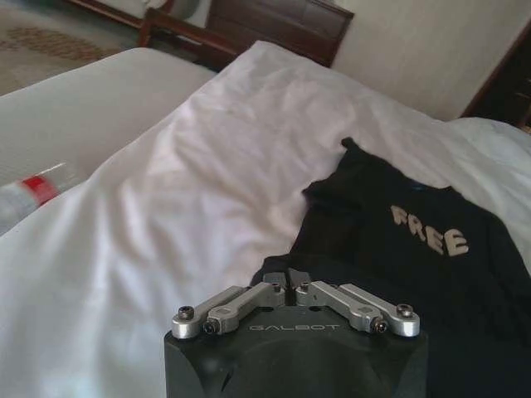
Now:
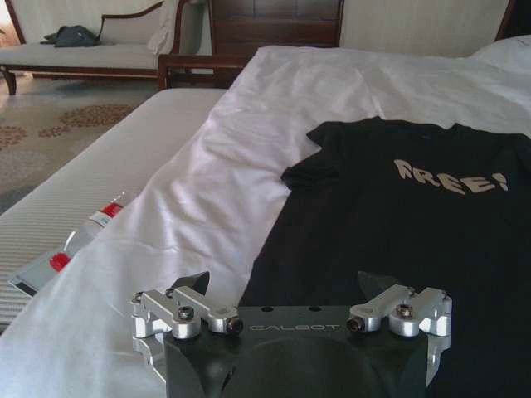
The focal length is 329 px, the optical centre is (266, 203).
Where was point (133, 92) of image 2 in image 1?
[106, 33]
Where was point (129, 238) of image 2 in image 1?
[41, 265]
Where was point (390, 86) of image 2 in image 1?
[378, 132]
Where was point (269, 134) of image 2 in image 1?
[251, 152]
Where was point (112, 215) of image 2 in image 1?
[37, 194]
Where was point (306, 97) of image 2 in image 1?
[296, 117]
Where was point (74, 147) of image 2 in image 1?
[16, 71]
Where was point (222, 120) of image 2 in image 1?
[202, 116]
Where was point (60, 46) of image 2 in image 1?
out of view
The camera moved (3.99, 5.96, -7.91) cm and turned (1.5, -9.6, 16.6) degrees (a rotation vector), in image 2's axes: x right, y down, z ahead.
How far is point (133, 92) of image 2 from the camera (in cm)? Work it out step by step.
Match in image 1: (106, 33)
Lens distortion: small
Without the rotation = (106, 33) rotated by (-1.5, 9.6, -16.6) degrees = (134, 96)
Shift in y = 96 − 92 = 4 px, too small to triangulate
Depth by eye ≈ 312.2 cm
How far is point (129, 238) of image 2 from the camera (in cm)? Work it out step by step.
Match in image 1: (41, 265)
Lens distortion: small
Without the rotation = (41, 265) rotated by (-1.5, 9.6, -16.6) degrees = (137, 318)
Shift in y = 318 − 238 = 80 px
Pixels from centre = 318 − 203 = 115 px
Depth = (focal length × move down − pixels from centre × move ahead) / shift = (329 × 5.96 − 115 × (-7.91)) / 80 = (1960.84 − (-909.65)) / 80 = 2870.49 / 80 = 35.9 cm
